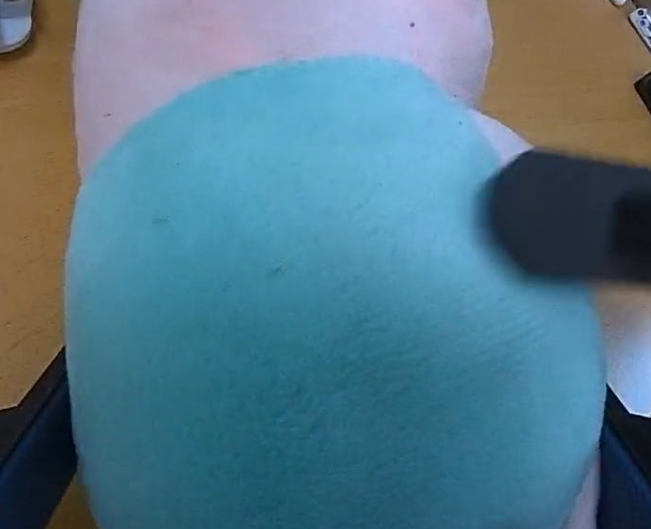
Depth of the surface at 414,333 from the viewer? The camera sees the surface at 414,333 at a depth of 72mm.
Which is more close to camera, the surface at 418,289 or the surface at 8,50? In this photo, of the surface at 418,289 and the surface at 8,50, the one closer to the camera is the surface at 418,289.
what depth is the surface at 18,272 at The surface at 18,272 appears at a camera distance of 141mm.
